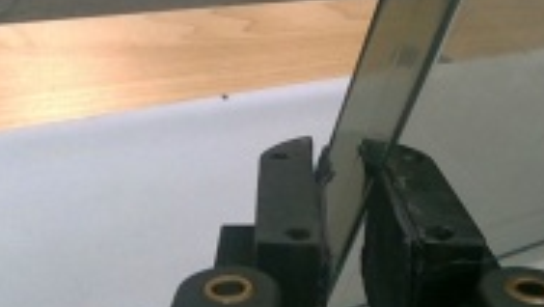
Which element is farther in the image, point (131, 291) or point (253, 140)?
point (253, 140)

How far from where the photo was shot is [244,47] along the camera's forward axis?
0.352m

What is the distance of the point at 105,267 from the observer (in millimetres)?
198

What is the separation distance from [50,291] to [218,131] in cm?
9.8

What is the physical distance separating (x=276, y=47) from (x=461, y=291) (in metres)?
0.296

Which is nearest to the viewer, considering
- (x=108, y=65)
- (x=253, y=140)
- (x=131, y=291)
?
(x=131, y=291)

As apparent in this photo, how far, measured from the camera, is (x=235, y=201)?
0.232m

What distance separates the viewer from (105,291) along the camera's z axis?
192mm

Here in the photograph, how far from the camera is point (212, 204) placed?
0.749ft

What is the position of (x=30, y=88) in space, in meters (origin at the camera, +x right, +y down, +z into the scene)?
(-0.110, -0.029, 0.288)

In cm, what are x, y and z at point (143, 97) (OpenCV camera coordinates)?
(-6.1, -2.7, 30.2)

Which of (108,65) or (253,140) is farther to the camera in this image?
(108,65)

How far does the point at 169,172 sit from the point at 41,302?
70 mm

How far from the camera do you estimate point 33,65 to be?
0.300 m

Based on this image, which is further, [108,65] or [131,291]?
[108,65]

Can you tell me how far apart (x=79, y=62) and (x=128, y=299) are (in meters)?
0.156

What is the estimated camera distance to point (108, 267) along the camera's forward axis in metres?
0.198

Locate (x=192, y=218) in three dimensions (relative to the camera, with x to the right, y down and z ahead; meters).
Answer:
(-0.028, 0.023, 0.221)

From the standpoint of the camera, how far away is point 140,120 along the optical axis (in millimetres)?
254

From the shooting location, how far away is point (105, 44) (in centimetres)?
32.4

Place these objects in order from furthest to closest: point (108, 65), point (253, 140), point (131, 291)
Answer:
point (108, 65)
point (253, 140)
point (131, 291)

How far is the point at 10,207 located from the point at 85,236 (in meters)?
0.028

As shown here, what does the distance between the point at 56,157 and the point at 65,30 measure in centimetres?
12.0
